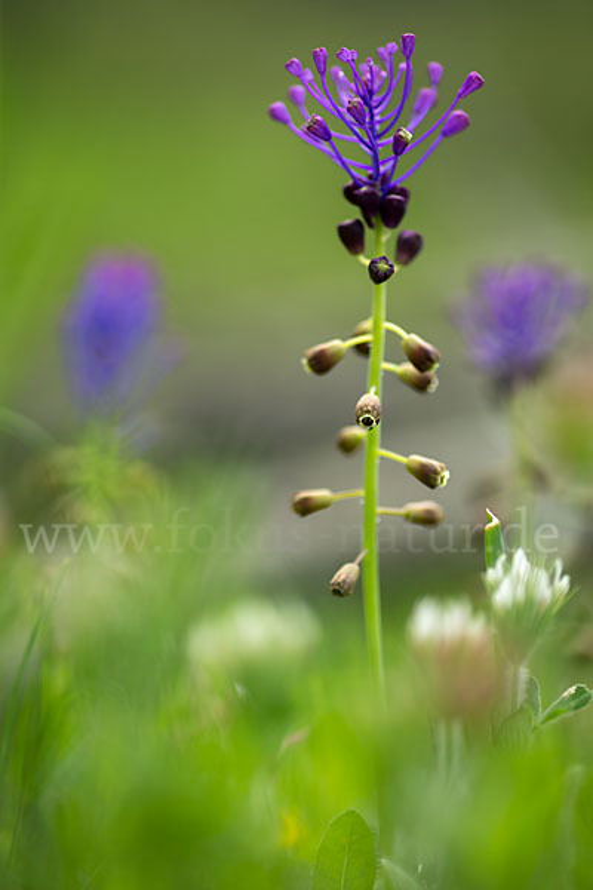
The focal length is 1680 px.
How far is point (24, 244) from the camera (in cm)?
32.3
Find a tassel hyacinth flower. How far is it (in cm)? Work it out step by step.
Position in the image: (380, 195)
Opposite edges: (380, 48), (380, 693)
Size in the image = 693 - 48 = 645 px
Real size ~ 10.6 cm
Depth = focal length * real size / size in the image = 1680 * 10.6 / 645 = 27.6 cm
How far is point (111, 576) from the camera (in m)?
0.300
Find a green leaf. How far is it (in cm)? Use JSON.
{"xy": [492, 540], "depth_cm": 25.2}
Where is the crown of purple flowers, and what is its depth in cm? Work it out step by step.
Position in the image: (372, 111)
Opposite edges: (273, 103), (469, 123)
Size in the image = sqrt((469 - 273)**2 + (123 - 103)**2) = 197 px
Real size ~ 3.2 cm
Depth = focal length * real size / size in the image = 1680 * 3.2 / 197 = 27.3 cm
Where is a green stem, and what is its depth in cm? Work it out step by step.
Position in the image: (372, 487)
Opposite edges: (377, 220), (381, 696)
Size in the image = sqrt((381 - 377)**2 + (696 - 220)**2) = 476 px
Real size ~ 7.5 cm
Depth = focal length * real size / size in the image = 1680 * 7.5 / 476 = 26.5 cm
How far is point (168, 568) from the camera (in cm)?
29.7
